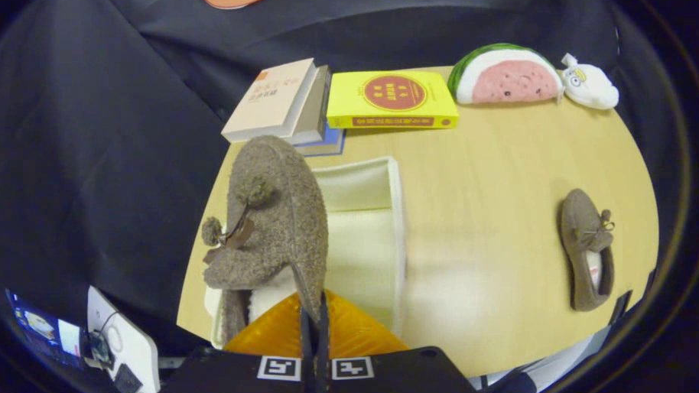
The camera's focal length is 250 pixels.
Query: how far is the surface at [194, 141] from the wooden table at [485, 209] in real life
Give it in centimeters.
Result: 95.7
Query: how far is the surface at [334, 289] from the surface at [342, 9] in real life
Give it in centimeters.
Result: 78.0
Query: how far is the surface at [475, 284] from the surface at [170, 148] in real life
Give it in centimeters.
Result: 98.6
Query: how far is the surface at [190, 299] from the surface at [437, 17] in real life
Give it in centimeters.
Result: 102.9
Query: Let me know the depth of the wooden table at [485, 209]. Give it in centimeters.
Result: 36.2
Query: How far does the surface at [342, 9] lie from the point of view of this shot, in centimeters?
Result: 50.0
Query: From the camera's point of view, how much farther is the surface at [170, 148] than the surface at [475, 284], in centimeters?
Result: 40.3
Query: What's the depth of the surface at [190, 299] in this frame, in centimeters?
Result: 39.2
